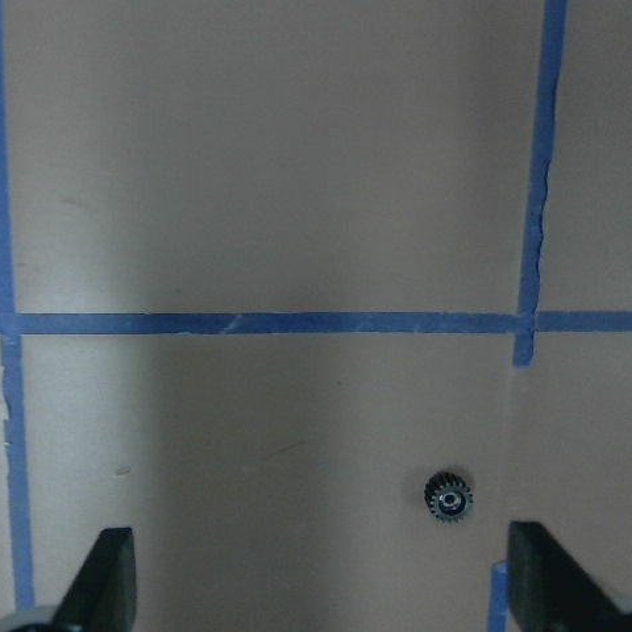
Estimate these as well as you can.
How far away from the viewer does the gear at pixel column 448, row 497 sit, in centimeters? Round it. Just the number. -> 30
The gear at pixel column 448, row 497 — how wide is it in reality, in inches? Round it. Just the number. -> 1
